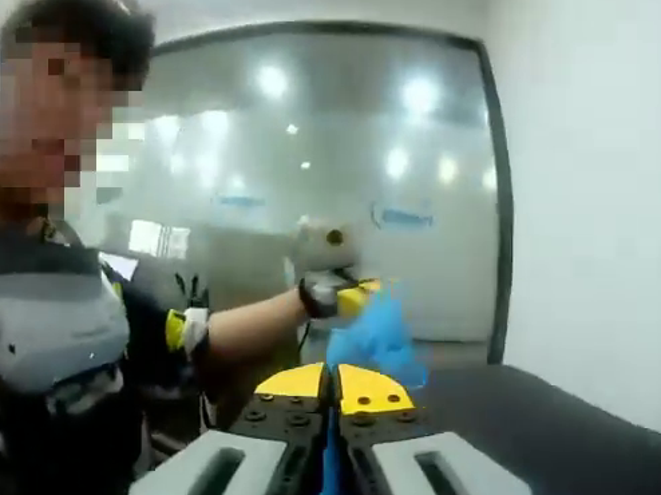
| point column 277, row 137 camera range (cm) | 109 |
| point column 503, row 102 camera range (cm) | 98 |
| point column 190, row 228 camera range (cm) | 107 |
